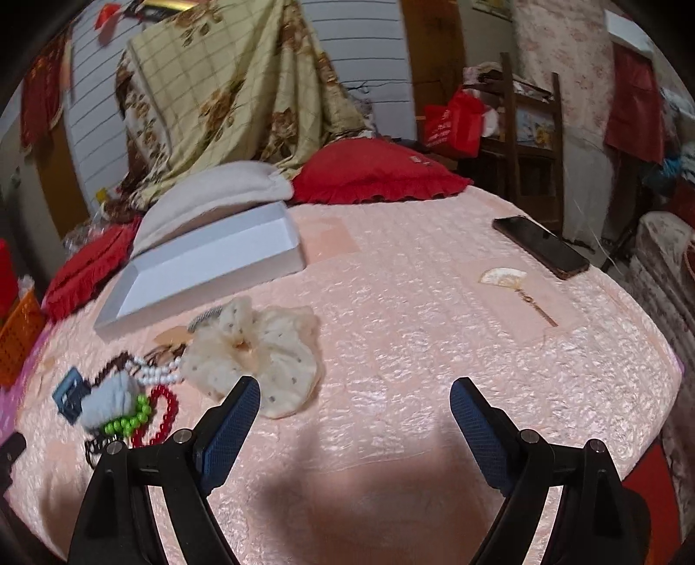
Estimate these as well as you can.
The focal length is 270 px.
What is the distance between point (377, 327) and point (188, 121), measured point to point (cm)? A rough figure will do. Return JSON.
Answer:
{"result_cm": 115}
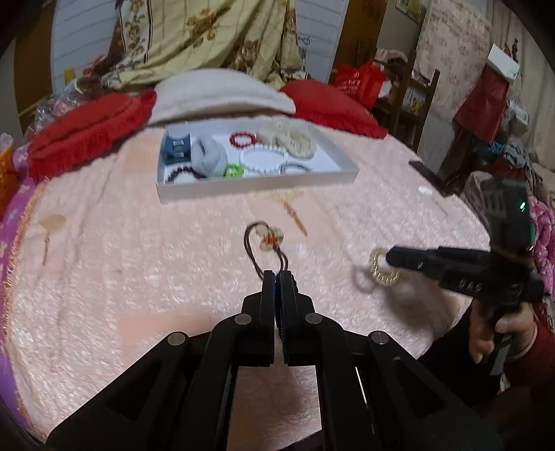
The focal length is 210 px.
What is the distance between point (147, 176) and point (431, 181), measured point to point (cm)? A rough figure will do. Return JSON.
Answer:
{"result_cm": 69}
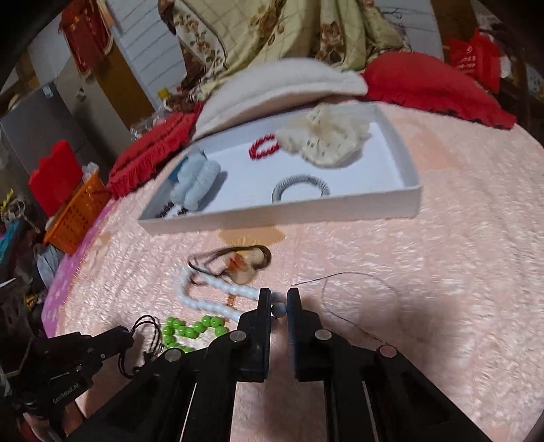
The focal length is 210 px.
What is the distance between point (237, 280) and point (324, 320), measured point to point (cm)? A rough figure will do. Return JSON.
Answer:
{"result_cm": 8}
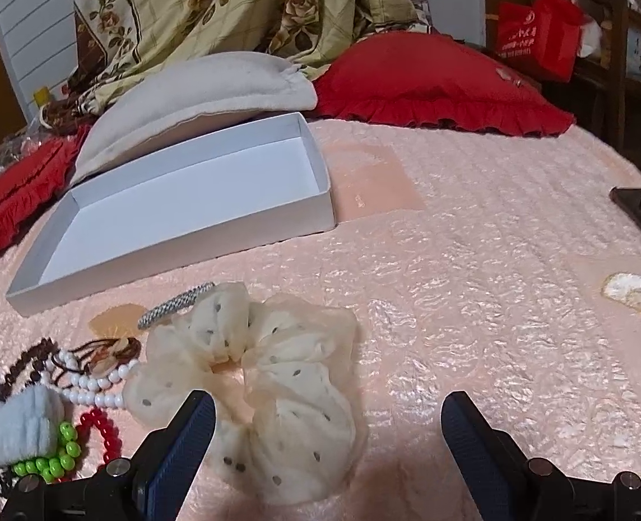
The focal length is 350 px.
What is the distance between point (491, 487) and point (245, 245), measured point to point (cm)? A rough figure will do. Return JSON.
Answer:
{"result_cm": 23}
